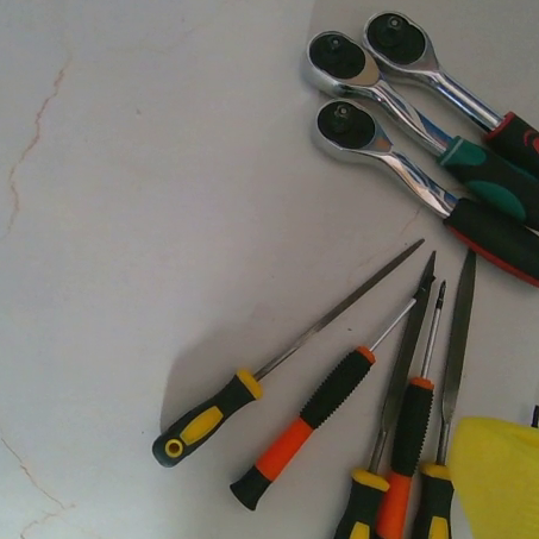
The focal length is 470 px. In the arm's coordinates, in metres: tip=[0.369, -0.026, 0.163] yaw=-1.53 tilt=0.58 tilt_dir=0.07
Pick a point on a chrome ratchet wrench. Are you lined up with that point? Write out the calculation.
Chrome ratchet wrench: at (342, 70)
Where the gripper would land: (219, 375)
Offset right in the picture ~ 0.063 m
Offset up in the picture ~ 0.151 m
Picture right, in the arm's axes = (cos(yaw), sin(yaw)) = (cos(-1.53), sin(-1.53)) = (0.041, -0.999)
Picture up, in the arm's axes = (-sin(yaw), cos(yaw)) = (0.999, 0.041)
Move = offset right * picture right + offset up * picture up = 0.063 * (0.041, -0.999) + 0.151 * (0.999, 0.041) = (0.153, -0.057) m
Goal = tip + move = (0.369, -0.026) + (0.153, -0.057) = (0.522, -0.083) m
Length of the move = sqrt(0.153**2 + (-0.057)**2) = 0.163 m
Lined up (within 0.02 m)? 0.163 >= 0.02, so no
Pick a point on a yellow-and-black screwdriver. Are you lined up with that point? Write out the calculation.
Yellow-and-black screwdriver: at (199, 424)
Where the gripper would land: (219, 375)
Offset right in the picture ~ -0.010 m
Offset up in the picture ~ -0.022 m
Picture right, in the arm's axes = (cos(yaw), sin(yaw)) = (cos(-1.53), sin(-1.53)) = (0.041, -0.999)
Picture up, in the arm's axes = (-sin(yaw), cos(yaw)) = (0.999, 0.041)
Move = offset right * picture right + offset up * picture up = -0.010 * (0.041, -0.999) + (-0.022) * (0.999, 0.041) = (-0.022, 0.009) m
Goal = tip + move = (0.369, -0.026) + (-0.022, 0.009) = (0.347, -0.017) m
Length of the move = sqrt((-0.022)**2 + 0.009**2) = 0.024 m
Lined up (within 0.02 m)? 0.024 >= 0.02, so no
